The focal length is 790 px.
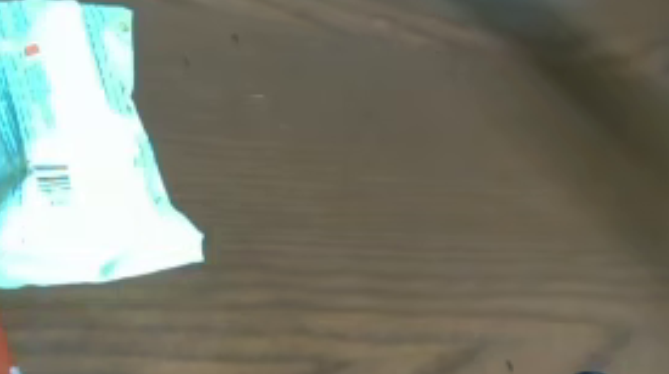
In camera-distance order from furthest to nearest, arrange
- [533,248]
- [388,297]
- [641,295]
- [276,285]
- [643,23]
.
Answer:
[643,23] → [641,295] → [533,248] → [388,297] → [276,285]

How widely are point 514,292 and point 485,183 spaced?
6.4 cm

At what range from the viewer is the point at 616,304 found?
1.498ft

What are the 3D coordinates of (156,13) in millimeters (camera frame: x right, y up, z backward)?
(-82, 81, -357)

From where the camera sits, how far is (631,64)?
2.126 feet

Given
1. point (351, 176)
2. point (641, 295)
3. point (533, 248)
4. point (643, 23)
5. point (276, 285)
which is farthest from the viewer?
point (643, 23)

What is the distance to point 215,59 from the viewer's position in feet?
1.199

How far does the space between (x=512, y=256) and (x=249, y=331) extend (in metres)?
0.172

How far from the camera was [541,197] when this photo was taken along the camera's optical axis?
0.470m

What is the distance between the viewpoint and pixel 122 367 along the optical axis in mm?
259

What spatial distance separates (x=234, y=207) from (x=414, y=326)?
94mm

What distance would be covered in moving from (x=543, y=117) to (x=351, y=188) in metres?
0.190

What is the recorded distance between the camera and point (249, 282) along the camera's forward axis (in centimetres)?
31.1

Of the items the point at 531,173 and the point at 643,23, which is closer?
the point at 531,173

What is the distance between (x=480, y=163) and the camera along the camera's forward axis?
17.80 inches

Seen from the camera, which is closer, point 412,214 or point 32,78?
point 32,78

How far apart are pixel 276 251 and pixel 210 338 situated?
5.4 cm

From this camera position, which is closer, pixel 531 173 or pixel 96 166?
pixel 96 166

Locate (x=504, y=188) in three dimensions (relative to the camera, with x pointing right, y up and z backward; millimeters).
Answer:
(88, 0, -452)

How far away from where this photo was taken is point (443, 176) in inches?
16.80

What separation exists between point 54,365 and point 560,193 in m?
0.327

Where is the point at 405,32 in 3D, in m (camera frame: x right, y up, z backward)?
(0.039, 0.092, -0.481)

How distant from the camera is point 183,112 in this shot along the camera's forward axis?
335 millimetres
